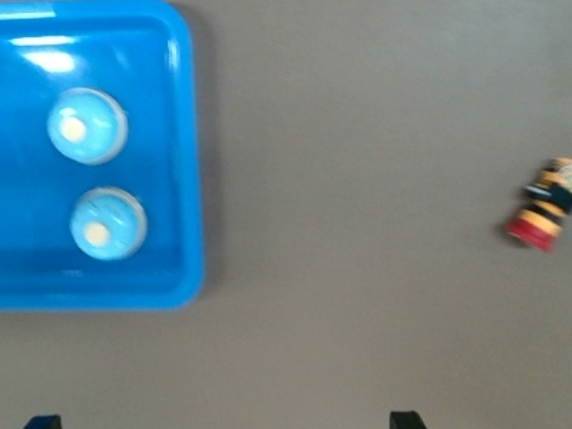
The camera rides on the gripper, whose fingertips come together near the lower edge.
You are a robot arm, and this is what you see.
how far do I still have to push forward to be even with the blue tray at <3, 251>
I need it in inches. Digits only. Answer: 14.4
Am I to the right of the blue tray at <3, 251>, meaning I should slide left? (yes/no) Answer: yes
